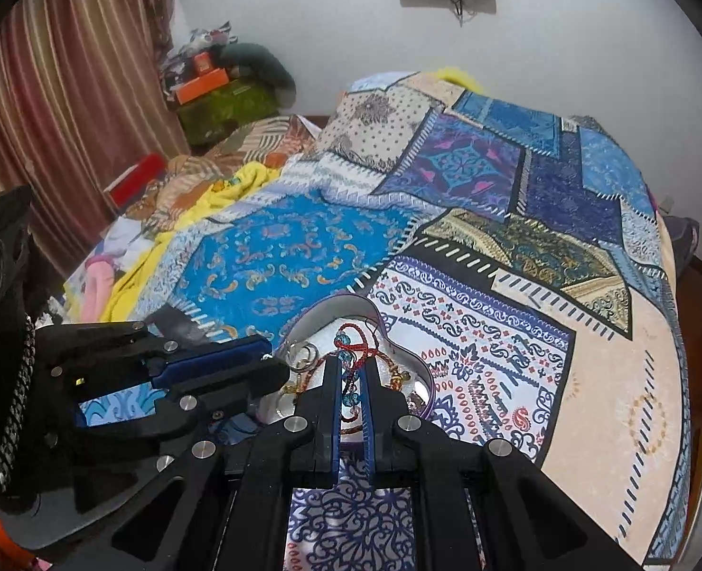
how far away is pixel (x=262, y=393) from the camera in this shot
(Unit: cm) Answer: roughly 11.5 centimetres
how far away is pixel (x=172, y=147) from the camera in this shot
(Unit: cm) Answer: roughly 142.3 centimetres
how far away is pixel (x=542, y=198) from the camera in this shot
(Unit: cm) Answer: roughly 38.2 centimetres
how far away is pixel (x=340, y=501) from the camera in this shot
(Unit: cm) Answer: roughly 13.3 centimetres
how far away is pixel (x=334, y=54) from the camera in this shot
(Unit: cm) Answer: roughly 115.2 centimetres
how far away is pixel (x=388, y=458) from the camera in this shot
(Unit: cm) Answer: roughly 6.8 centimetres
